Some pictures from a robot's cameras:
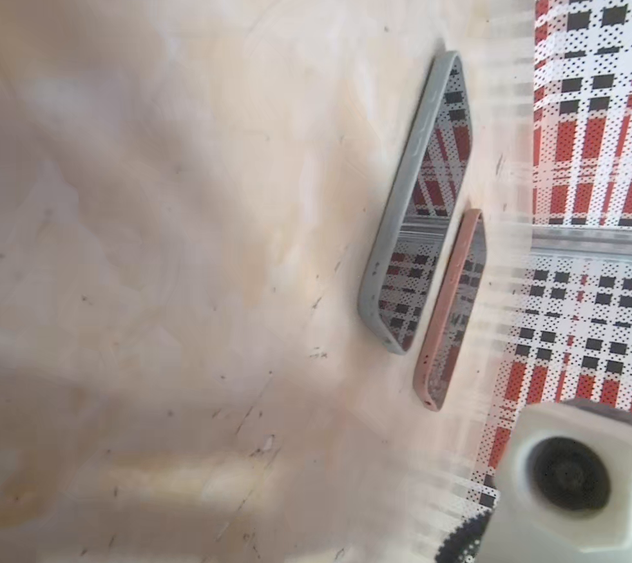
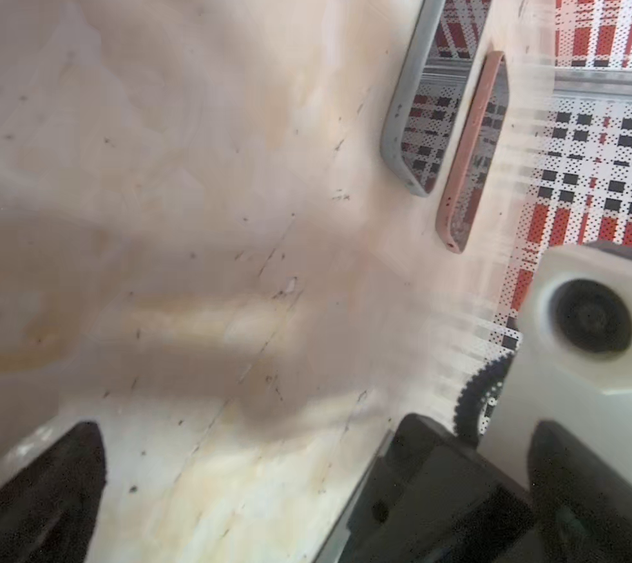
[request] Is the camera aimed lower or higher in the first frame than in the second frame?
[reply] higher
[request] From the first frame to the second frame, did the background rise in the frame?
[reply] yes
